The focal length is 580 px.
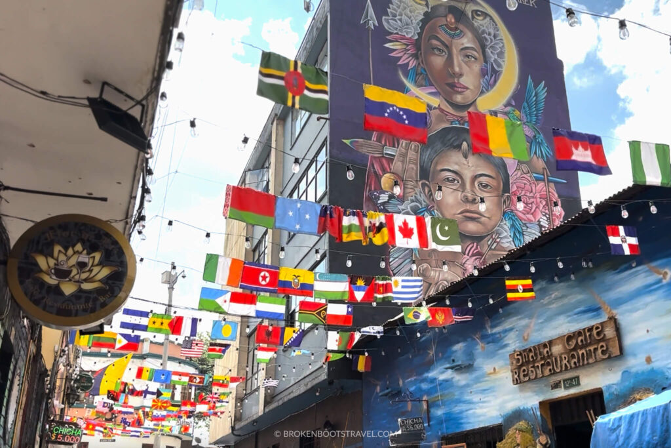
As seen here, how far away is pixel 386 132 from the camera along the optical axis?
34.0ft

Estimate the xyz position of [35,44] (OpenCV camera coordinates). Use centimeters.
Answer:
(-286, -171, 557)

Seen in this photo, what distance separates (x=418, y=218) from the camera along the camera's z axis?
1309 centimetres

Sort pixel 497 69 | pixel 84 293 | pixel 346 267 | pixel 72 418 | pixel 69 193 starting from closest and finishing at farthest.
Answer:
1. pixel 84 293
2. pixel 69 193
3. pixel 346 267
4. pixel 497 69
5. pixel 72 418

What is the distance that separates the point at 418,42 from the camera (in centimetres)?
2362

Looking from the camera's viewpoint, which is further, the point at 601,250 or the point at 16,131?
the point at 601,250

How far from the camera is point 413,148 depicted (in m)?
22.1

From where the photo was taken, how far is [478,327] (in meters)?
14.5

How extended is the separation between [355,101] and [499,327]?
10780 mm

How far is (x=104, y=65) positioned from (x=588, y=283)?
9672mm

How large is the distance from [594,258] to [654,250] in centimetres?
136

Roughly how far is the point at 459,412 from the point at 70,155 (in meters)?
11.3

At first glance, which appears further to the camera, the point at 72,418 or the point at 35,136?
the point at 72,418

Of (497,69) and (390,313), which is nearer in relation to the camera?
(390,313)

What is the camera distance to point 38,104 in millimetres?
6199

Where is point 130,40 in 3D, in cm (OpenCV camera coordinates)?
(-195, -175, 557)

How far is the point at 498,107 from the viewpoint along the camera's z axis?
79.0 feet

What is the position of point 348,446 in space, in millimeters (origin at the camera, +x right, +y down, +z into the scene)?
(459, 7590, 19953)

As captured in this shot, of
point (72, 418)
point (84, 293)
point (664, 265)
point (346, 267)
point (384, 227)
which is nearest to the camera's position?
point (84, 293)

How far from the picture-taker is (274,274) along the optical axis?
14.7m

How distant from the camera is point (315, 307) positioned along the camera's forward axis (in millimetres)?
16047

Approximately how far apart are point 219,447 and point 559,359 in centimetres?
3224

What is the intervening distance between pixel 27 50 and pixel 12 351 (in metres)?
5.08
